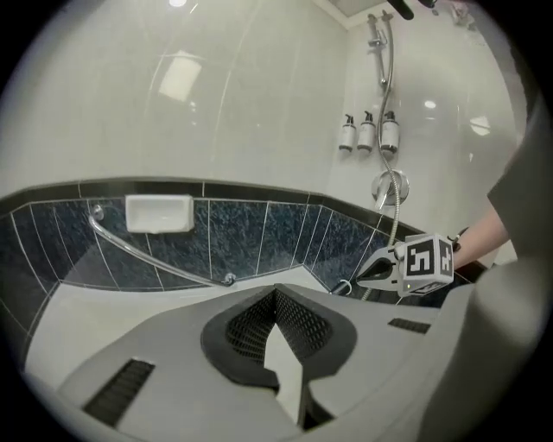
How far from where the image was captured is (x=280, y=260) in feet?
2.31

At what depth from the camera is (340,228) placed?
0.60 meters

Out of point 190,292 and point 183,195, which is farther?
point 190,292

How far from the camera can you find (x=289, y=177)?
53.1 centimetres

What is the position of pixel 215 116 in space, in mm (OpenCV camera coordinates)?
(-180, -320, 323)

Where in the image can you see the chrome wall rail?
(381, 64)

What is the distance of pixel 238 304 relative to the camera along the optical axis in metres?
0.08

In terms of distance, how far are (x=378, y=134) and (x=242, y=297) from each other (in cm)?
66.3

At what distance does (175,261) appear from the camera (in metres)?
0.43

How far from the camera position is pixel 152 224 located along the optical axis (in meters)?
0.32

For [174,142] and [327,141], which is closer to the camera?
[174,142]

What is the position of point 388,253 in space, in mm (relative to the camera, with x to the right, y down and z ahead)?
(232, 69, 209)

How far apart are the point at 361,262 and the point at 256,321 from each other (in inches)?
23.24

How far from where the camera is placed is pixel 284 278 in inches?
28.34

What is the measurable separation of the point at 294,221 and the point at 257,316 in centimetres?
57.9

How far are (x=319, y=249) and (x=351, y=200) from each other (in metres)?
0.32

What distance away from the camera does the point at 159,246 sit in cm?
38.0

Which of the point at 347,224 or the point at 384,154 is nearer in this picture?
the point at 384,154
